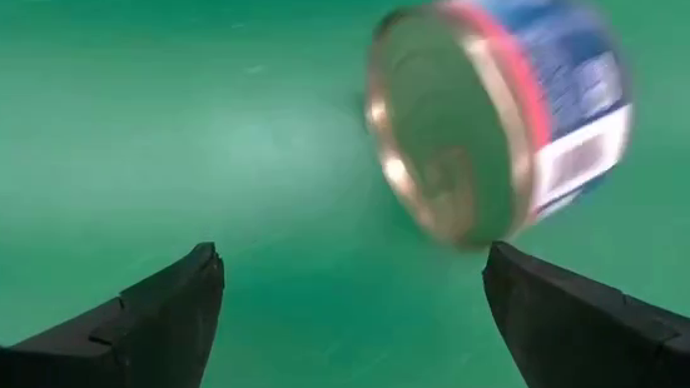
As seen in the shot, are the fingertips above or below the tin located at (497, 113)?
below

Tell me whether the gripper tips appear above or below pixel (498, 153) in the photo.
below

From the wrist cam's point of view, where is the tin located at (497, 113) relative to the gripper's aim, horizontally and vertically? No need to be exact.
right by 4 cm, then up by 4 cm

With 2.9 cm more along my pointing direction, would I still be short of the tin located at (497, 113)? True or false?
false

